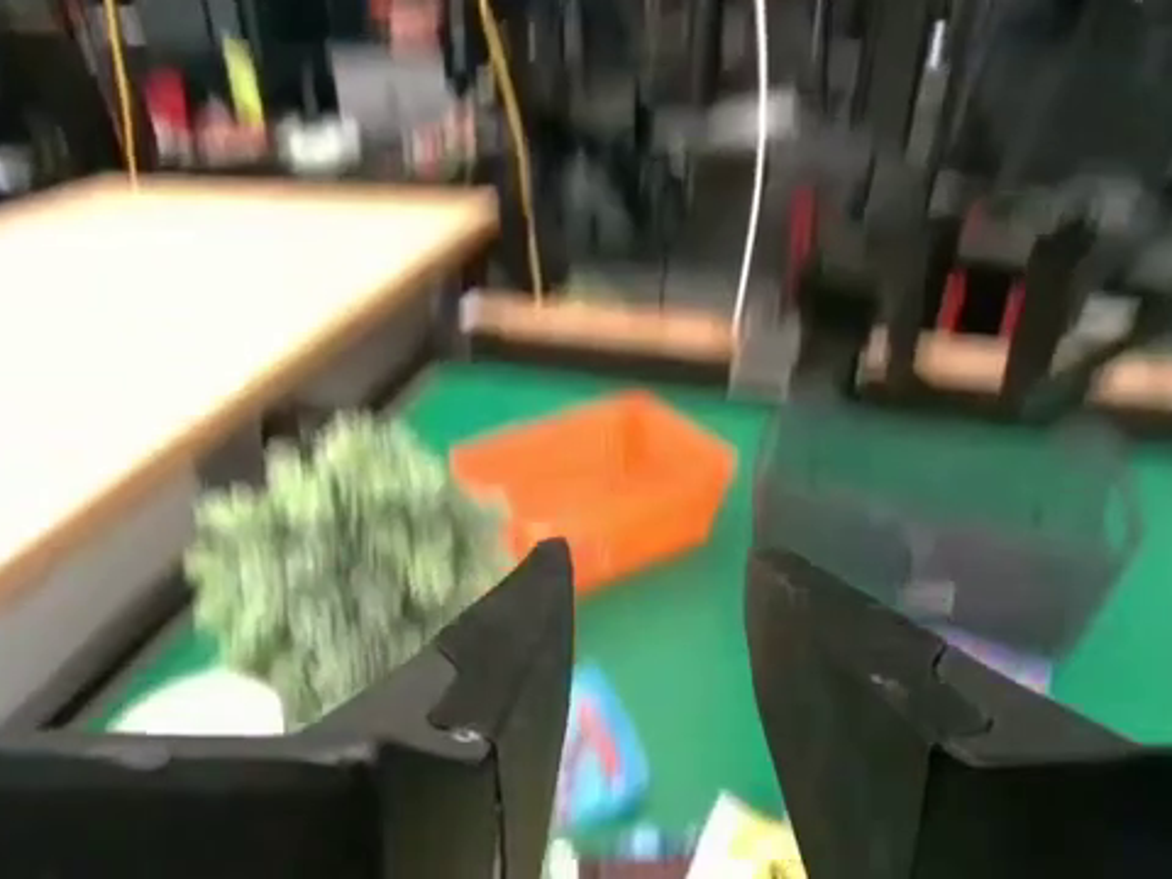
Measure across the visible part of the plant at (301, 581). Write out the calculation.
Actual size: about 11.5 cm
Edges: (222, 650), (441, 462)
Apparent size = sqrt((441 - 222)^2 + (650 - 462)^2) = 289 px
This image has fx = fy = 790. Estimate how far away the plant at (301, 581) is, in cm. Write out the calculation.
Distance = focal length * actual size / apparent size = 790 * 11.5 / 289 = 31.4 cm
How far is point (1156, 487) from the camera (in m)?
0.563
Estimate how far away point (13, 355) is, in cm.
74.8
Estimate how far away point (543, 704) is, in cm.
7.4
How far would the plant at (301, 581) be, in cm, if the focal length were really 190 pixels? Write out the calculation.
Distance = focal length * actual size / apparent size = 190 * 11.5 / 289 = 7.6 cm
